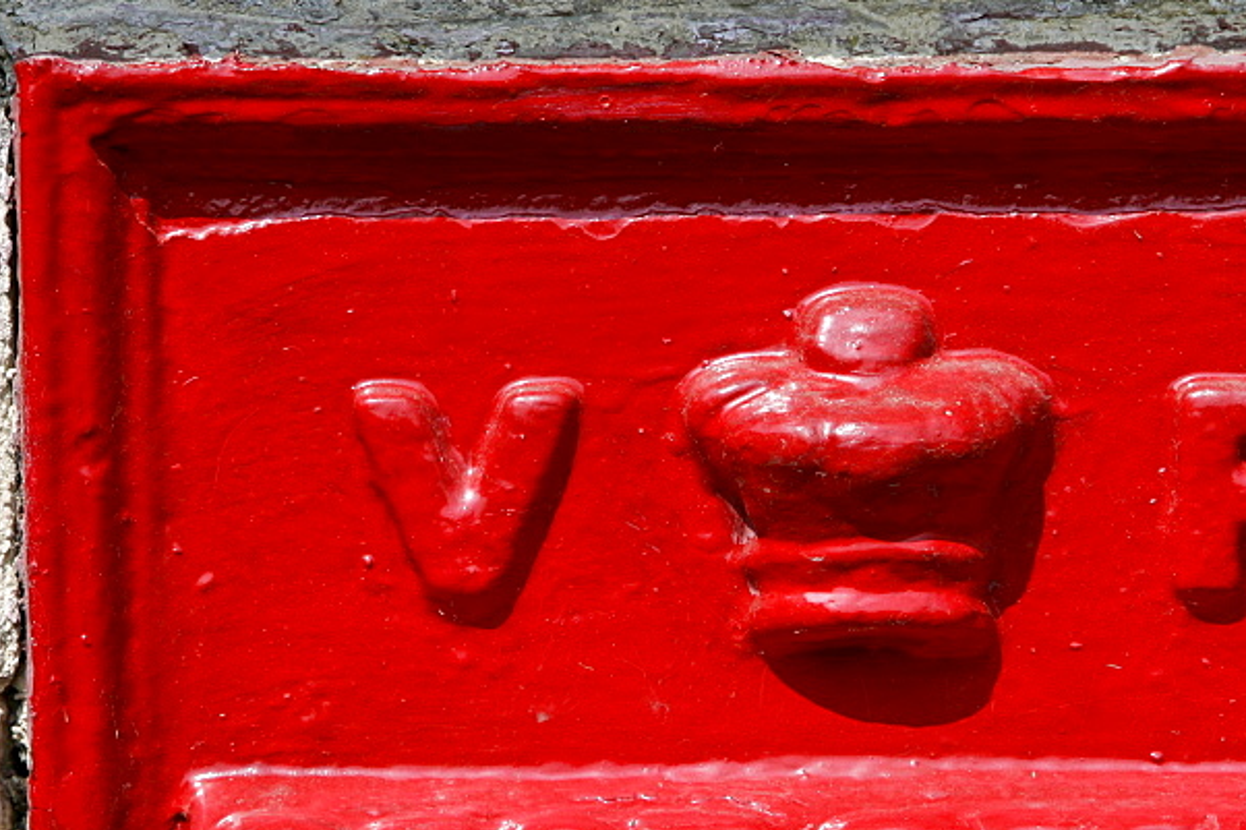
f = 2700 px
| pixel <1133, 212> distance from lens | 44.6 cm |
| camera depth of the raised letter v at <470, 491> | 44.4 cm |
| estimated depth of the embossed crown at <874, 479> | 43.1 cm |
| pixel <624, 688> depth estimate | 44.6 cm |
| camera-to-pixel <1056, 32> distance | 44.8 cm |
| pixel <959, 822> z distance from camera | 43.3 cm |
